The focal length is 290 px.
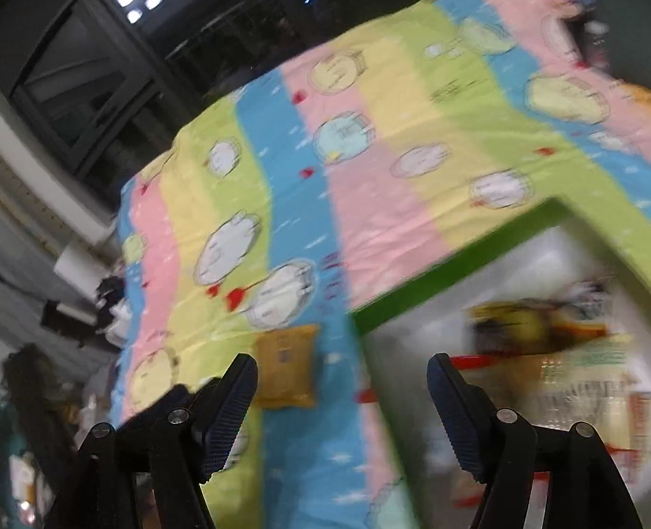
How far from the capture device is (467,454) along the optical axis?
0.062 m

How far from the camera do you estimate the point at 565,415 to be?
0.343 feet

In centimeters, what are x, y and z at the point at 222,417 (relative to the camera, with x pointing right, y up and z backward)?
(-3.1, -4.4, -7.4)

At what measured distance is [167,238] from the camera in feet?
1.983

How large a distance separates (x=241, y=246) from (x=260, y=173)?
0.507 ft

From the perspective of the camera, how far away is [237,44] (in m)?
0.917

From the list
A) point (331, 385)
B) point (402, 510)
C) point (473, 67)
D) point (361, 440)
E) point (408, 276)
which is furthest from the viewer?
point (473, 67)

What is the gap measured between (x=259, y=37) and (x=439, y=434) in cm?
133.4

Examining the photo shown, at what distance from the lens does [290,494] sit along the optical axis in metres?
0.209

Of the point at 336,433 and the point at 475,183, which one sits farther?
the point at 475,183

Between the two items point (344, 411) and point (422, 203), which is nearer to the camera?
point (344, 411)

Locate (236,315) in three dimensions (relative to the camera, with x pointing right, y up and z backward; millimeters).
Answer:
(-127, -72, -401)

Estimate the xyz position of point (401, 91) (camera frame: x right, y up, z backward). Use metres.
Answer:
(0.131, 0.313, -0.449)

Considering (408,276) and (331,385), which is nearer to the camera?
(331,385)

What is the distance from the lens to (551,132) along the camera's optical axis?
29.8 cm

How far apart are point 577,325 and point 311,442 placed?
9.38 inches

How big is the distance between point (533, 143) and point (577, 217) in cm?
22.5

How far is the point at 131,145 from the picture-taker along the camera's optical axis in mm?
1027

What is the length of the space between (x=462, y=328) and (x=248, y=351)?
25.1 centimetres

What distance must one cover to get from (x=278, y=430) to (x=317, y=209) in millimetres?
317

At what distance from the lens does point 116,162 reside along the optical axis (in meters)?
1.051

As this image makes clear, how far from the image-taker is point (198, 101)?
1.001m

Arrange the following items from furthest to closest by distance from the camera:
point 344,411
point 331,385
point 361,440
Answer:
1. point 331,385
2. point 344,411
3. point 361,440
